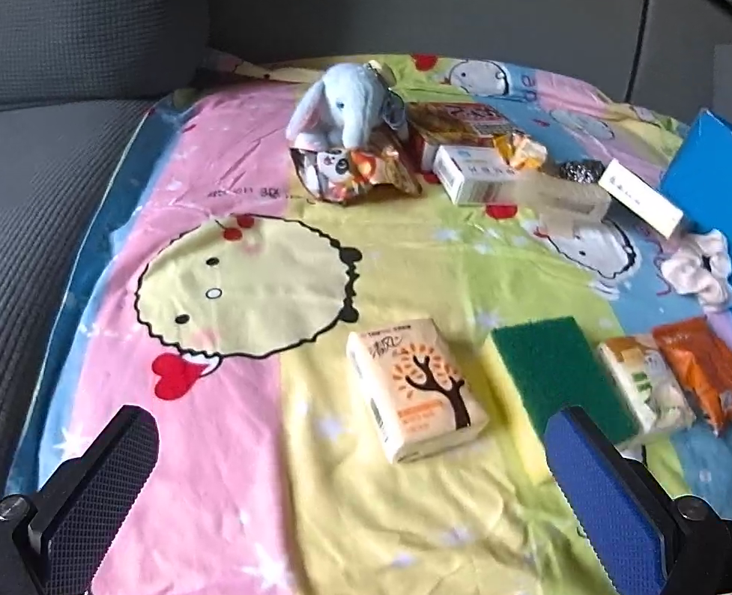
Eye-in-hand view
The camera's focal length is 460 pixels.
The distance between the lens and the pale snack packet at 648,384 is 24.6 centimeters.
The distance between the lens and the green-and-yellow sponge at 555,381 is 24.3 centimeters.
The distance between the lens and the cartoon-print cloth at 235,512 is 20.0 centimeters.
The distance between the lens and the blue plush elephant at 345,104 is 35.8 centimeters.
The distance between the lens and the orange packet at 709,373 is 26.5 centimeters.
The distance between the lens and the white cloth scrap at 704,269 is 32.9 centimeters.
